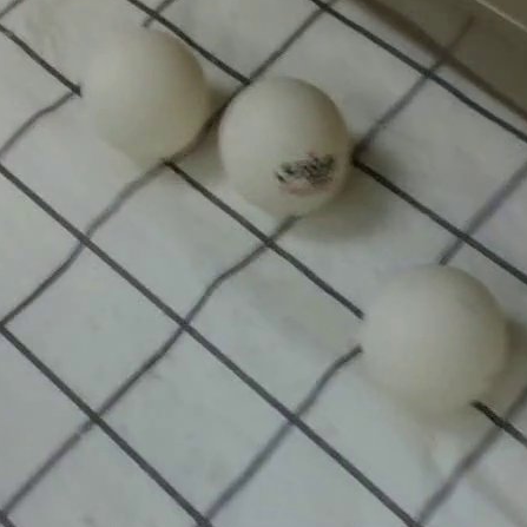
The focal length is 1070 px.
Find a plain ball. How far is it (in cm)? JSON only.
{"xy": [147, 96], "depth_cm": 33.5}
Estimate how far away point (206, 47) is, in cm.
38.0
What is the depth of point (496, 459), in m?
0.301
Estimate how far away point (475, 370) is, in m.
0.286
